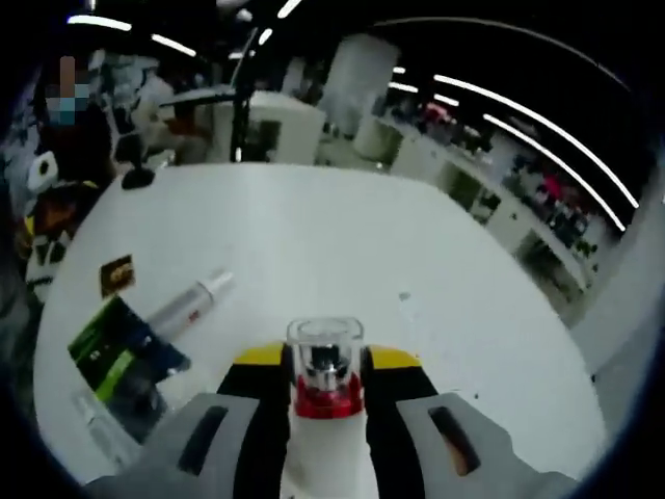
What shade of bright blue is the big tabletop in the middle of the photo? It's white, not blue.
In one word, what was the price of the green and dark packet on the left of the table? Unknown
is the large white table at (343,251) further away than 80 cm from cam No
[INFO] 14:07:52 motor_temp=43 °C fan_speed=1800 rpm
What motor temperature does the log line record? 43 °C
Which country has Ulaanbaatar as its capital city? Mongolia
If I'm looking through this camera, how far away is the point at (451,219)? 61.9 cm
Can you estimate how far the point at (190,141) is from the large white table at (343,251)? 156.2 cm
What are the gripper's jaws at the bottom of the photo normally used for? They are normally used for grasping and holding objects so they can be moved.
